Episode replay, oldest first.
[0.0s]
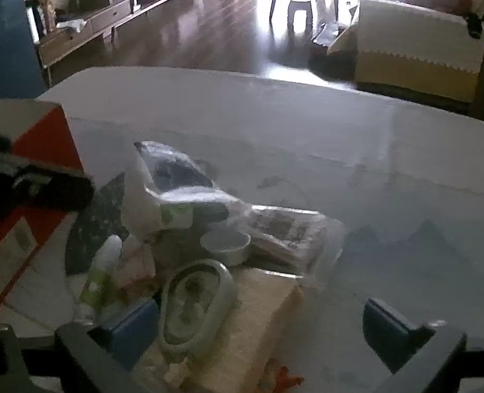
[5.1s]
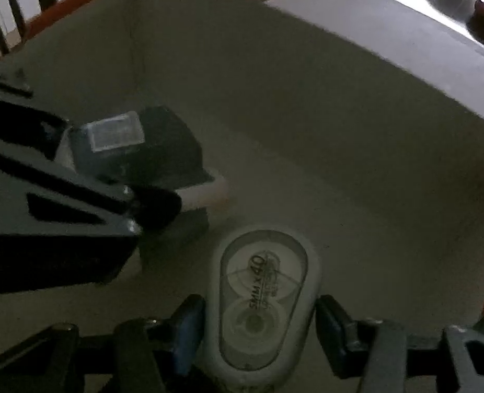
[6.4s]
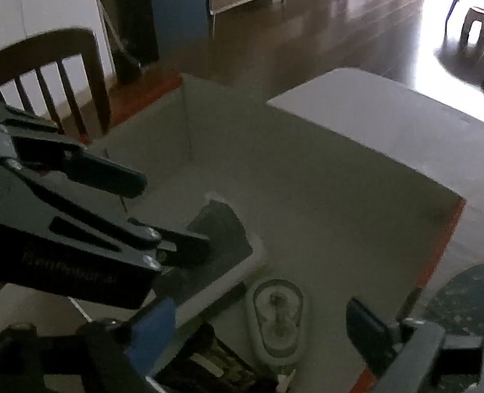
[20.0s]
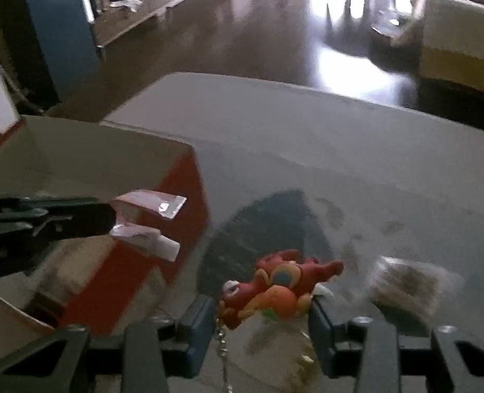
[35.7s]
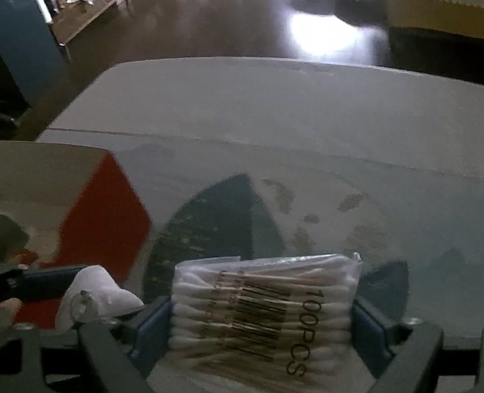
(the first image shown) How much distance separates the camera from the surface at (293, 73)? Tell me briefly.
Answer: Roughly 2404mm.
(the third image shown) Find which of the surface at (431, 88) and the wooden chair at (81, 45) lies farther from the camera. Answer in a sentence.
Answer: It would be the surface at (431, 88).
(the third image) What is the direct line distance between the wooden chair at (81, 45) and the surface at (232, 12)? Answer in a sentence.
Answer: The distance is about 2314mm.
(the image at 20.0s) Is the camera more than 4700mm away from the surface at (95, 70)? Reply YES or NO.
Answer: NO
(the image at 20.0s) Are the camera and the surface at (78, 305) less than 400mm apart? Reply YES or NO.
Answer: YES
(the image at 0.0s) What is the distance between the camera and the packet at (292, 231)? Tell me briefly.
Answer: 325mm or so.
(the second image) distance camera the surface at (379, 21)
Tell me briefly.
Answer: Maybe 391mm.
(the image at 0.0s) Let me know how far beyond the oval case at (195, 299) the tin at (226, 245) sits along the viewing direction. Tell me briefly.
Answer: Roughly 44mm farther from the camera.
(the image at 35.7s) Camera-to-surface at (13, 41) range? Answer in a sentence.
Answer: I'd estimate 1864mm.
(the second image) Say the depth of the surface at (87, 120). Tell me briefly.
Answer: Looks like 280mm.
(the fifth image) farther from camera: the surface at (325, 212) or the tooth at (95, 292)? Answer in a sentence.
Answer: The surface at (325, 212) is the more distant one.
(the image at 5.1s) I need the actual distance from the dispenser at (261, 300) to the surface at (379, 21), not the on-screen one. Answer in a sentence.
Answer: They're about 381mm apart.
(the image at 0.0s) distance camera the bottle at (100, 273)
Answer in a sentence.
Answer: The bottle at (100, 273) sits about 309mm away.
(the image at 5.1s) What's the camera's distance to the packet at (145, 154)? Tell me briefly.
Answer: 179mm, roughly.
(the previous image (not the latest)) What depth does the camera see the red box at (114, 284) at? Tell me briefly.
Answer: About 294mm.
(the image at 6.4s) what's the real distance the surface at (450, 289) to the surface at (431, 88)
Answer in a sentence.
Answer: That's roughly 2028mm.
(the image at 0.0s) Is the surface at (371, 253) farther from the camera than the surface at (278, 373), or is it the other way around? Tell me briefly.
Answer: Looks like the surface at (371, 253).
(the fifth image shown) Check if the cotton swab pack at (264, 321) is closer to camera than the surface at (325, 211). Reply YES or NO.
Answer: YES
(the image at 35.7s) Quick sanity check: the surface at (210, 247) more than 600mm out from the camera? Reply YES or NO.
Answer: NO
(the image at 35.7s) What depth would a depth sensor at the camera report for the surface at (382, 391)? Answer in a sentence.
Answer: It's roughly 61mm from the lens.
